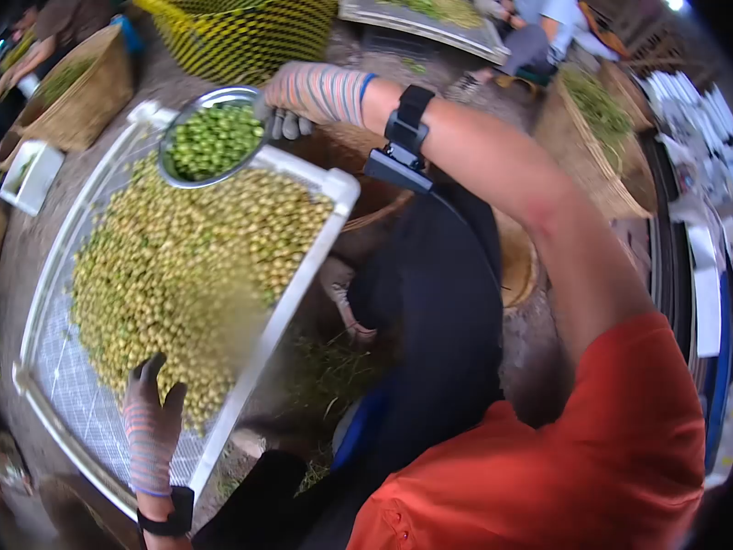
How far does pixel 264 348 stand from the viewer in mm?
377

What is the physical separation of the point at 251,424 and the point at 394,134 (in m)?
0.69

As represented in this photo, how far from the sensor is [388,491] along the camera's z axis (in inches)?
9.58

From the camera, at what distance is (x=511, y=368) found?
0.79 metres

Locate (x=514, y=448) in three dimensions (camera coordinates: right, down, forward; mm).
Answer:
(120, 136, 169)

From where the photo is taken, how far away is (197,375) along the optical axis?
0.37 m

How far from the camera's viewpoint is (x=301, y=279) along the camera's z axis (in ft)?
1.34

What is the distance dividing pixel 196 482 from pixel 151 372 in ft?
0.75

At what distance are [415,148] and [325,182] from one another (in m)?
0.25

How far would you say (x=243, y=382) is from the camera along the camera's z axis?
14.25 inches

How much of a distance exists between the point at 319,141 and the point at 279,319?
0.66 m

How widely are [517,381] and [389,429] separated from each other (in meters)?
0.62

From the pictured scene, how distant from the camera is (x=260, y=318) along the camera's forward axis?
1.324ft

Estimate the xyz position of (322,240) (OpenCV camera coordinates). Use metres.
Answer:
(-0.066, -0.052, 0.423)

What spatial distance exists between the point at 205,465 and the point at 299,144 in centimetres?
86.3

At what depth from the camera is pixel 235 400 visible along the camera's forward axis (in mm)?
354

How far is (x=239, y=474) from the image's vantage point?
0.57 m

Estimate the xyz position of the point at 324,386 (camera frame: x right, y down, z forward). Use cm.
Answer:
(-8.7, 23.6, 56.2)
